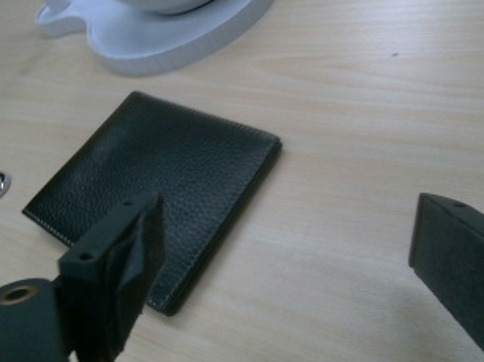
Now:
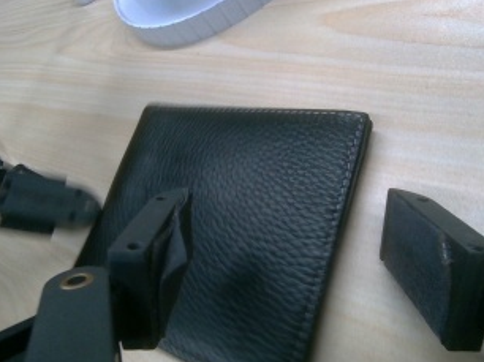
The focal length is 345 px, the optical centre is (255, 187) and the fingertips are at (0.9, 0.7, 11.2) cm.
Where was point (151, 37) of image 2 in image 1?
[119, 66]
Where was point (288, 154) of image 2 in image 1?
[219, 151]
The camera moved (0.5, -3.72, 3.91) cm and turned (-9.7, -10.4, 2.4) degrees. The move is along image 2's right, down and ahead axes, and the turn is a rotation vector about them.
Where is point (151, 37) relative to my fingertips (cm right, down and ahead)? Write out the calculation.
In image 1: (119, 66)
Lens distortion: small
Without the rotation = (119, 66) rotated by (9.7, 10.4, -2.4) degrees = (174, 9)
Disparity in y = 9 - 37 = -28 px
Pixels from centre = 9 - 187 = -178 px
Depth = (focal length × move down - pixels from centre × move ahead) / disparity = (345 × (-3.72) - (-178) × 3.91) / (-28) = (-1283.4 - (-695.98)) / (-28) = -587.42 / (-28) = 21.0 cm
Right of the camera ≈ -6.4 cm
Down from the camera ≈ -9.2 cm
Offset = (right, down, depth) - fingertips = (-6.4, -9.2, 21.0) - (0.9, 0.7, 11.2) = (-7.3, -9.9, 9.8) cm
If I closed now, would that point be between the fingertips? no
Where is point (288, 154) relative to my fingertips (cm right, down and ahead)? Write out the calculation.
In image 1: (219, 151)
Lens distortion: small
Without the rotation = (219, 151) rotated by (9.7, 10.4, -2.4) degrees = (279, 91)
Disparity in y = 91 - 154 = -63 px
Pixels from centre = 91 - 187 = -96 px
Depth = (focal length × move down - pixels from centre × move ahead) / disparity = (345 × (-3.72) - (-96) × 3.91) / (-63) = (-1283.4 - (-375.36)) / (-63) = -908.04 / (-63) = 14.4 cm
Right of the camera = (x - centre x) × depth / focal length = (288 - 255) × 14.4 / 345 = 1.4 cm
Down from the camera = (y - centre y) × depth / focal length = (154 - 187) × 14.4 / 345 = -1.4 cm
Offset = (right, down, depth) - fingertips = (1.4, -1.4, 14.4) - (0.9, 0.7, 11.2) = (0.5, -2.1, 3.2) cm
If I closed now, would that point be between the fingertips? no
